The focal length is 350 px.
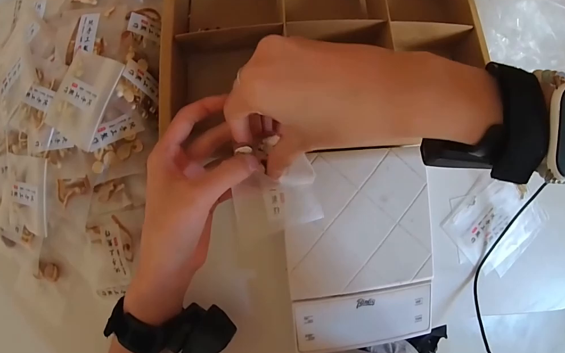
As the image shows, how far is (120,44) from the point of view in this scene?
0.870 ft

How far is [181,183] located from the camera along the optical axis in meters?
0.212

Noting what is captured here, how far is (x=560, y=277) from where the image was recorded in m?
0.323

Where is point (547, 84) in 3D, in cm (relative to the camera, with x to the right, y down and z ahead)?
(12.8, -4.4, 13.0)

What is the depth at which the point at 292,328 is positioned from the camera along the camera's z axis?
0.948 feet

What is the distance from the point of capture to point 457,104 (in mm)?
144

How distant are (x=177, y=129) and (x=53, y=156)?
125mm

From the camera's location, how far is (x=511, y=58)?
0.321 metres

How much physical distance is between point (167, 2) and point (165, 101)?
92 millimetres

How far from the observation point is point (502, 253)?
1.044 feet

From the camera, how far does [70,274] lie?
0.294 meters

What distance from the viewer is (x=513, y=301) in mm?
319

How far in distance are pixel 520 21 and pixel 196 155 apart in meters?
0.369

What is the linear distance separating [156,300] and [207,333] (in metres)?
0.056

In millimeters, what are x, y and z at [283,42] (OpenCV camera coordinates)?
(0, -67, 168)

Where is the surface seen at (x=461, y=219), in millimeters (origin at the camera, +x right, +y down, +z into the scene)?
(180, 45, 319)
